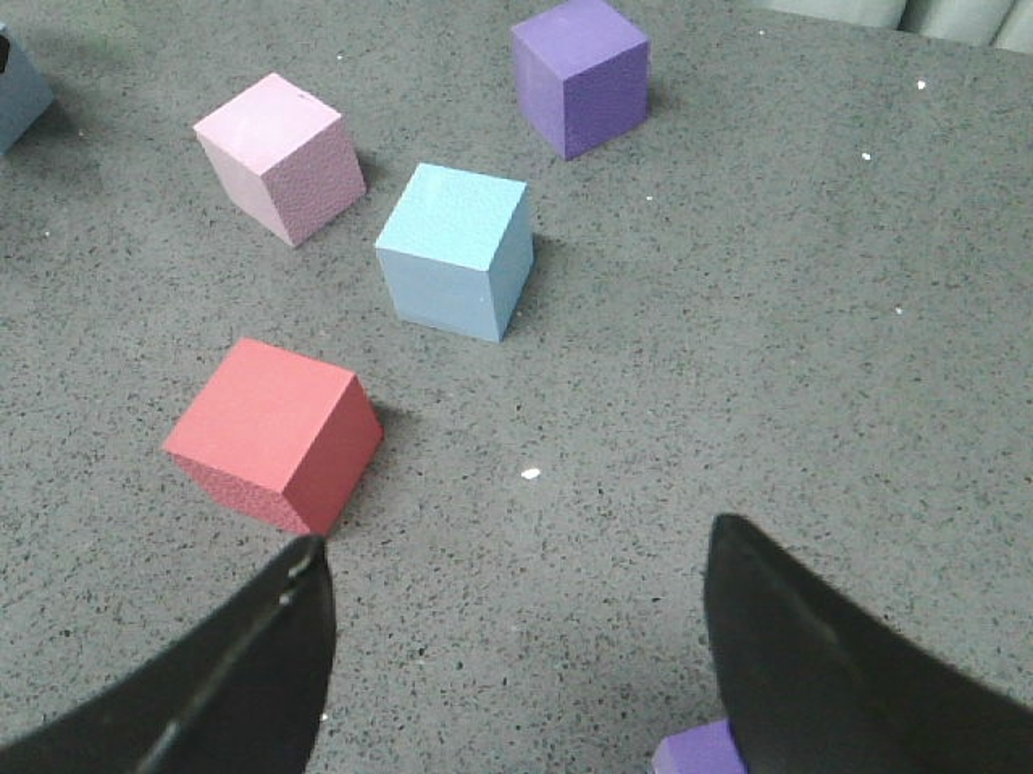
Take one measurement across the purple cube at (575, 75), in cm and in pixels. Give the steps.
Actual size ≈ 8.6 cm
Endpoints: (521, 102), (647, 41)
Size in pixels = √((647 - 521)² + (102 - 41)²) = 140 px
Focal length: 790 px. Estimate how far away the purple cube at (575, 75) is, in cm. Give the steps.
Distance = focal length · actual size / size in pixels = 790 · 8.6 / 140 = 48.5 cm
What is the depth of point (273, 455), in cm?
33.2
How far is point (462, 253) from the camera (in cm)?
38.0
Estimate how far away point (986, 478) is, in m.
0.37
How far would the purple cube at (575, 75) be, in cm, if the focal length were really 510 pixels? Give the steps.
Distance = focal length · actual size / size in pixels = 510 · 8.6 / 140 = 31.3 cm
